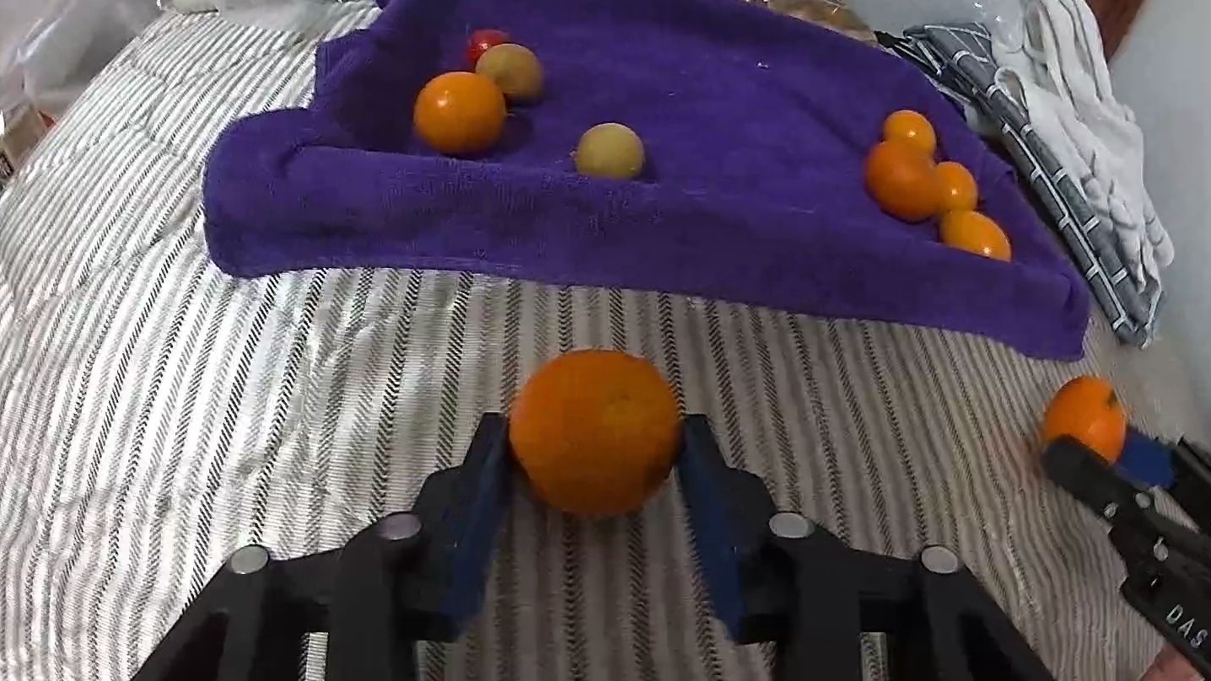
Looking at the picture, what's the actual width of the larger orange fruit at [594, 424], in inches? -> 1.4
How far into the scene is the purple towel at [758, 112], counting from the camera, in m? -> 0.248
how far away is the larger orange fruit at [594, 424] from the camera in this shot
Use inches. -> 4.1
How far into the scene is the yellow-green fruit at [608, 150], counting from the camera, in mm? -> 173
